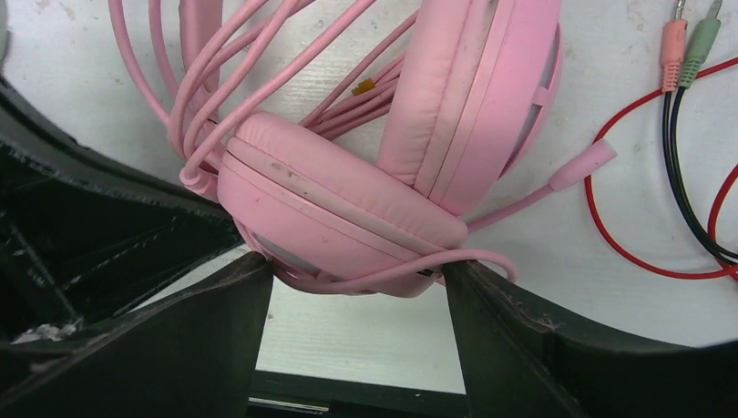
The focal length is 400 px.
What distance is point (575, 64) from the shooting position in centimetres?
20.1

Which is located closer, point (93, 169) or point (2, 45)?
point (93, 169)

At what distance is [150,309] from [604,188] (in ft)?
0.702

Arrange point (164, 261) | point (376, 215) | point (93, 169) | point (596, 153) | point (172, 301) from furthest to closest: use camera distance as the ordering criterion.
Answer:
point (596, 153), point (164, 261), point (93, 169), point (376, 215), point (172, 301)

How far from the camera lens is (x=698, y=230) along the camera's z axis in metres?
0.194

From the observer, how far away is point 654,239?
0.210 m

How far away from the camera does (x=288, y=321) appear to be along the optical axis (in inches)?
9.51

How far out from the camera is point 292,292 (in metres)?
0.238

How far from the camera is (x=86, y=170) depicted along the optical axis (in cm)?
15.0

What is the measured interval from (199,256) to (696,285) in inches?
10.19

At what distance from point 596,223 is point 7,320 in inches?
10.21

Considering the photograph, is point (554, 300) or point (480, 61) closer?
point (480, 61)

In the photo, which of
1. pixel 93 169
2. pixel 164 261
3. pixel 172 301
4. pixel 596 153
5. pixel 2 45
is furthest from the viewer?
pixel 2 45

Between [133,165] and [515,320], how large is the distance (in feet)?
0.774

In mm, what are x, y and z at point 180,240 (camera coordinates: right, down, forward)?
(-85, 14, 177)

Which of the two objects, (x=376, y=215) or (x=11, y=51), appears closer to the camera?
(x=376, y=215)

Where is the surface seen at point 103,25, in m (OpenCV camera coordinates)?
(-0.153, -0.105, 0.224)

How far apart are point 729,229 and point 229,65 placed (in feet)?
0.918

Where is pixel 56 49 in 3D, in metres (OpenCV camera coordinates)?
(-0.184, -0.094, 0.229)

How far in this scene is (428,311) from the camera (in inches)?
9.09

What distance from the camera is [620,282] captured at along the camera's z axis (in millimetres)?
216

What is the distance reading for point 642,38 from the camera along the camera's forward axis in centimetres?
19.6

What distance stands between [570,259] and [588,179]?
4.5 cm
